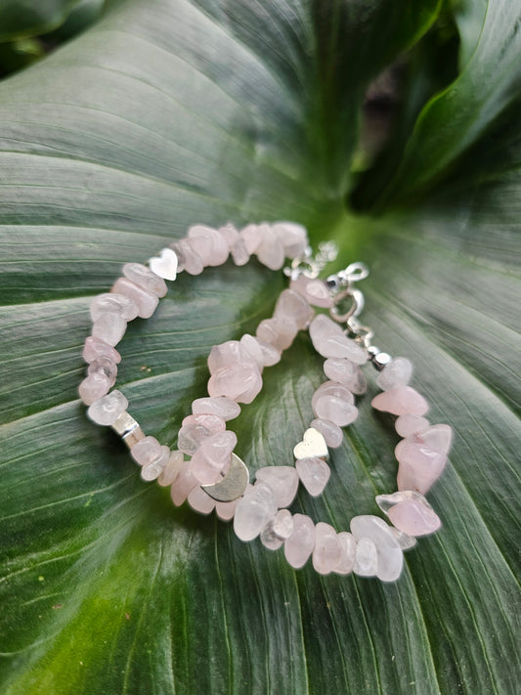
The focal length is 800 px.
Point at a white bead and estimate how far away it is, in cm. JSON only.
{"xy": [108, 408], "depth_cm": 15.2}
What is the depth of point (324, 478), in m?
0.159
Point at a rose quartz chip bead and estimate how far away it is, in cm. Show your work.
Position in the image: (334, 340)
Edge pixels: (310, 324), (364, 362)
Size in the image = sqrt((364 - 310)^2 + (362 - 324)^2) = 66 px
True size ≈ 1.5 cm
Distance = focal length * true size / size in the image = 800 * 1.5 / 66 = 18.2 cm
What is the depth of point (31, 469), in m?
0.144
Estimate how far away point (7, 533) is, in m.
0.139
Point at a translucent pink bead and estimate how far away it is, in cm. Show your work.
Position in the image: (381, 544)
Edge pixels: (362, 515), (398, 577)
Size in the image = sqrt((398 - 362)^2 + (577 - 515)^2) = 72 px
True size ≈ 1.4 cm
Distance = focal length * true size / size in the image = 800 * 1.4 / 72 = 15.6 cm
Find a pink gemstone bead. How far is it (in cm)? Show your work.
Position in the image: (254, 511)
Edge pixels: (240, 540), (267, 486)
Size in the image = sqrt((267 - 240)^2 + (540 - 486)^2) = 60 px
True size ≈ 1.1 cm
Distance = focal length * true size / size in the image = 800 * 1.1 / 60 = 14.7 cm
